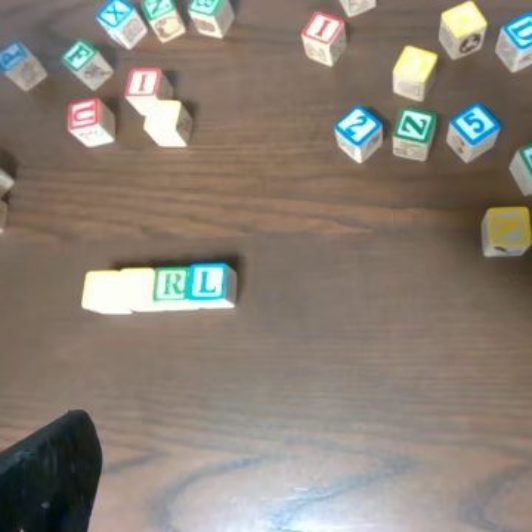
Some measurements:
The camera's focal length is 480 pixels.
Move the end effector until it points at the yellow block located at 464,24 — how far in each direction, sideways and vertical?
118 mm to the right and 89 mm up should do it.
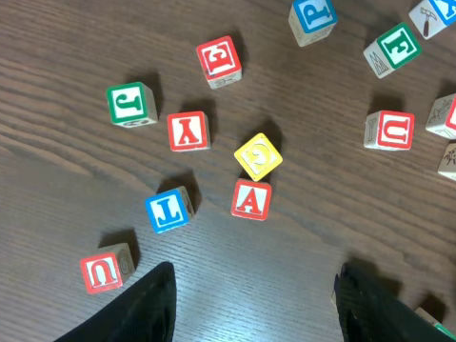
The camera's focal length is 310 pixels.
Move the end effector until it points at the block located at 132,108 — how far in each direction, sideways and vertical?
99 mm to the left and 7 mm up should do it.
